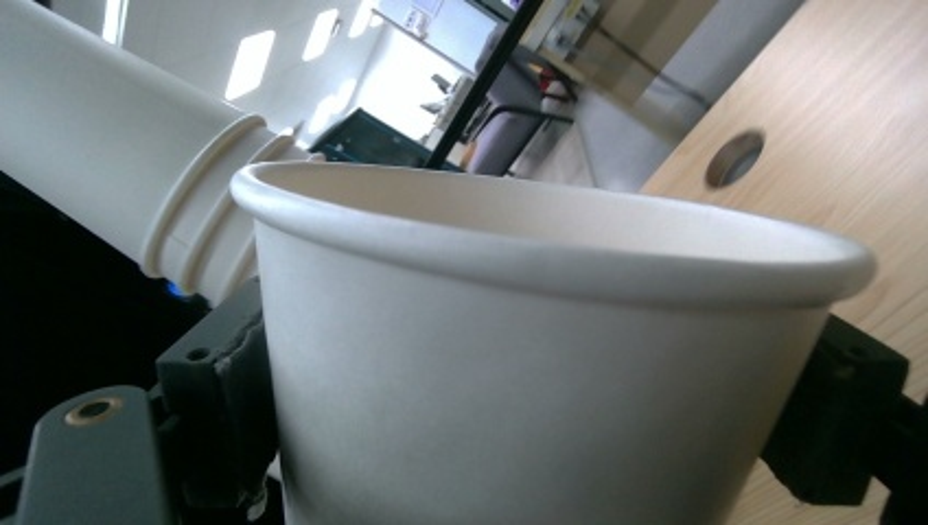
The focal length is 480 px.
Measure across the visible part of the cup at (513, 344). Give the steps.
True size ≈ 6.8 cm
Edge pixels: (268, 344), (813, 344)
Size in pixels = 813 - 268 = 545 px
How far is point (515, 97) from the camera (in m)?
3.27
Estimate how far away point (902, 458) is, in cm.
6.3
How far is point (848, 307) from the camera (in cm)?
21.5
